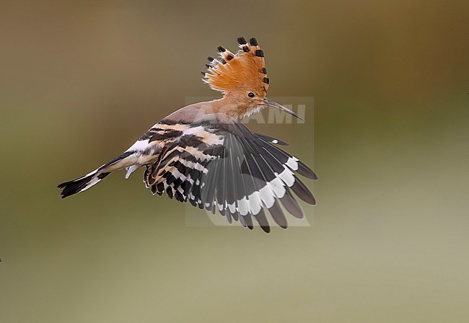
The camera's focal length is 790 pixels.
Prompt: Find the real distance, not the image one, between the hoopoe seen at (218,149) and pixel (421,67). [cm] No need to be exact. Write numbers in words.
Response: Thirty-one centimetres

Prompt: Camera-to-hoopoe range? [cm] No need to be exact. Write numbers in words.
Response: Eighty-four centimetres

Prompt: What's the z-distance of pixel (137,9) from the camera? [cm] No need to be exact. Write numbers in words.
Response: Ninety-five centimetres

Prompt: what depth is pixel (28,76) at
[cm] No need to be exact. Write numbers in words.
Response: Ninety-six centimetres

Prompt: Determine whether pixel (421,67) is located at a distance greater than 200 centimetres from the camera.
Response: No

